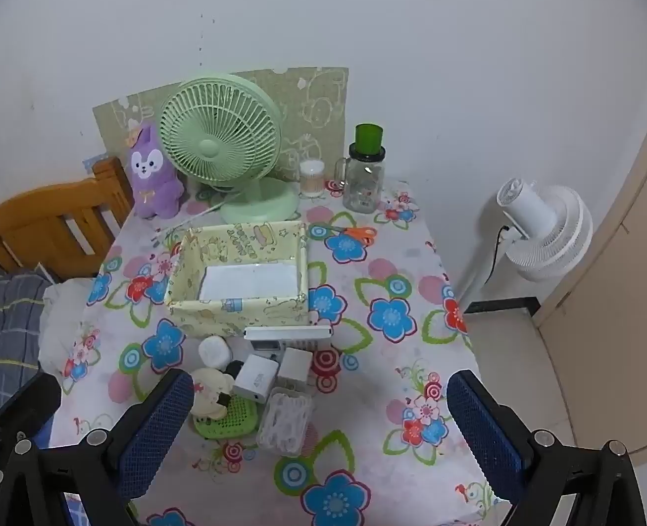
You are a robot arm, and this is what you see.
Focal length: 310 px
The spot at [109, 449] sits 0.056 meters from the camera.
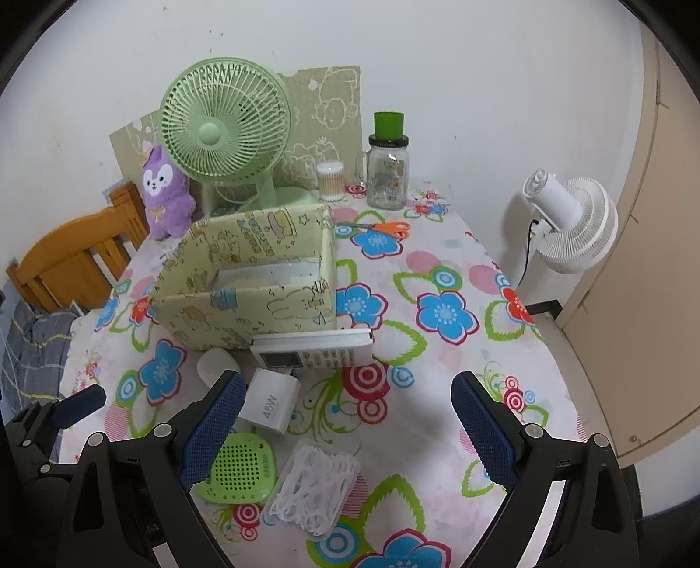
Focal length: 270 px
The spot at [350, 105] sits 0.454 meters from the camera.
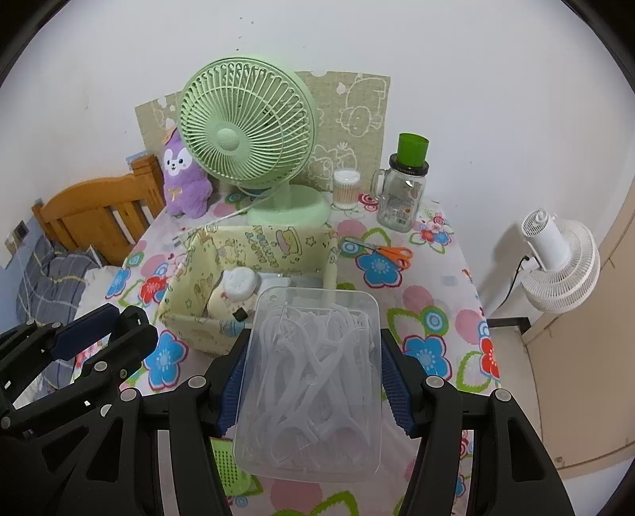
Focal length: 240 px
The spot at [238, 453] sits 0.077 meters from the camera.
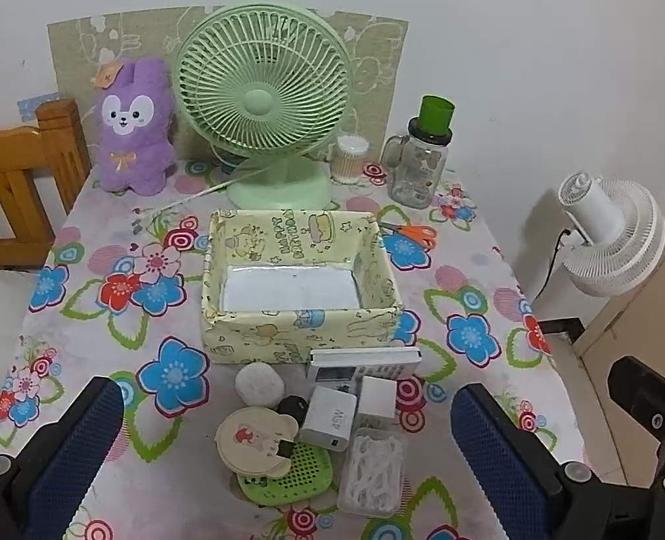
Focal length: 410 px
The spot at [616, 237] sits 0.726 meters from the camera.
